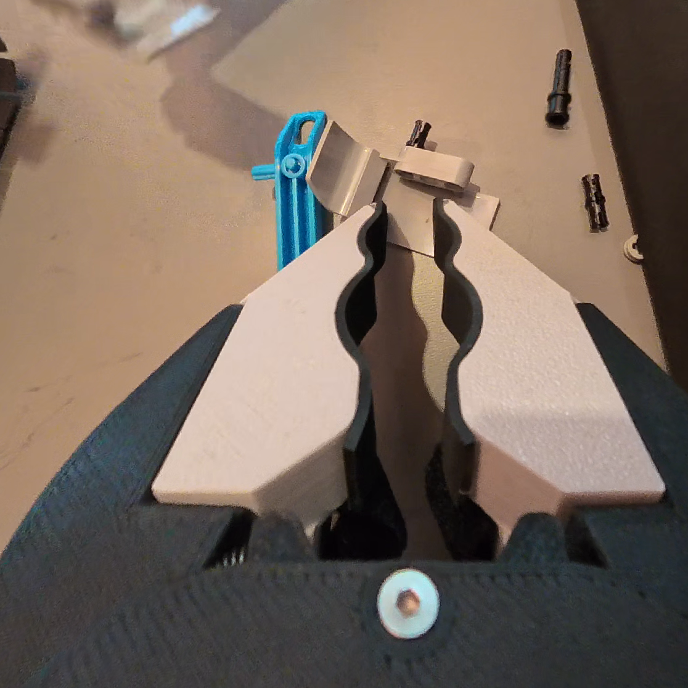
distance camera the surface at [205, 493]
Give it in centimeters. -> 7.1 cm
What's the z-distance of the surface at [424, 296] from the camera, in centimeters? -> 14.8 cm
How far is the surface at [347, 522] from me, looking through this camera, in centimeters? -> 15.0 cm
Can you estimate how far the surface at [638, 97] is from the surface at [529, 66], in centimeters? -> 3.7 cm
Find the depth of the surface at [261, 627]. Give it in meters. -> 0.054 m
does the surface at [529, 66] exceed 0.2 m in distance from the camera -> no
